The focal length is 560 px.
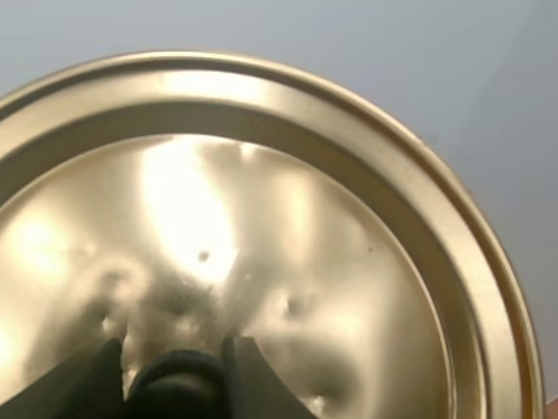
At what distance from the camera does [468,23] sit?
504 millimetres

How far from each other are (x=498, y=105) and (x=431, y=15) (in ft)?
0.384

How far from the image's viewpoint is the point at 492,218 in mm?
581

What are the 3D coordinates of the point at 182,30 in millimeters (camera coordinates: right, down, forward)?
(-71, -131, 408)

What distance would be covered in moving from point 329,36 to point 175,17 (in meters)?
0.126

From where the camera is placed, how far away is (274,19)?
433mm

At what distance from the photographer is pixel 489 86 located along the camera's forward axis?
1.747 ft

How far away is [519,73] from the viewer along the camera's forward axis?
54.2 centimetres

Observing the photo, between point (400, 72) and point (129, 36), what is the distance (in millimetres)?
231

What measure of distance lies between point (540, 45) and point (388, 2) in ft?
0.562

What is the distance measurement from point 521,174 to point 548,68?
10.4cm

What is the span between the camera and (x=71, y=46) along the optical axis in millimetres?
379

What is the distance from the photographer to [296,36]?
0.444m

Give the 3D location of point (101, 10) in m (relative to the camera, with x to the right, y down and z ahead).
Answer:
(-0.124, -0.138, 0.381)

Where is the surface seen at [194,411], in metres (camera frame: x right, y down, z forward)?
(-0.017, 0.040, 0.108)

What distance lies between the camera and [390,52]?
48.1 cm

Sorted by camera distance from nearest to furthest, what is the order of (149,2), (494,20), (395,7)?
1. (149,2)
2. (395,7)
3. (494,20)

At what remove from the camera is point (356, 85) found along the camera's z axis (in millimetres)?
477

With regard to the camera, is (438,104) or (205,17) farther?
(438,104)

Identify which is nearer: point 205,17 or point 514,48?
point 205,17

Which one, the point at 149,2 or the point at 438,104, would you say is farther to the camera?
the point at 438,104

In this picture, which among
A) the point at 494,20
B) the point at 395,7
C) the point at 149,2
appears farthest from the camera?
the point at 494,20

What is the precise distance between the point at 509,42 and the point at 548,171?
0.481 ft
